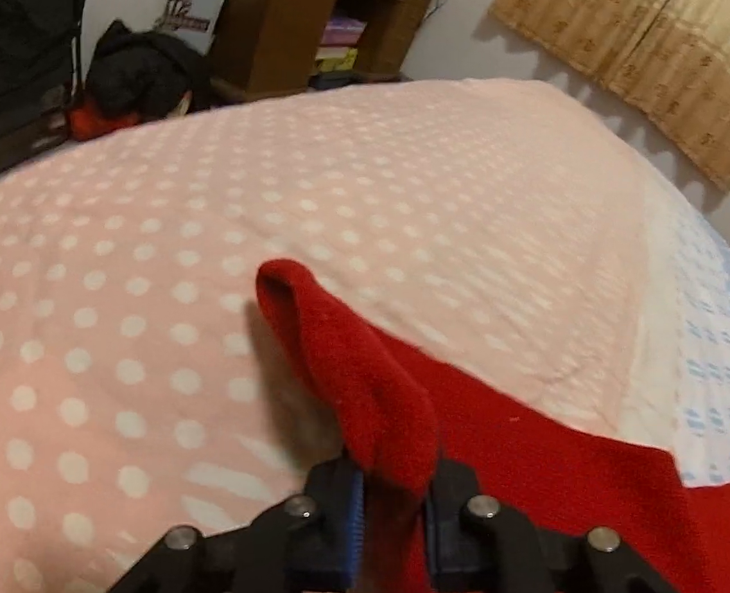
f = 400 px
Operator: Which is nearer to the camera, would you say: point (239, 392) or point (164, 133)?
Robot: point (239, 392)
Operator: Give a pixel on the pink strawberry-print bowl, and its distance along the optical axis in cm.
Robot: not in the image
Operator: From where this photo was taken, how far away is the bed at (115, 293) in cm?
Robot: 14.0 cm
Operator: Depth reading at the red sweater at (629, 511) in cm?
Robot: 12.7 cm
Operator: Between point (617, 108) and point (490, 202), what's the distance in cm?
Robot: 175.0 cm
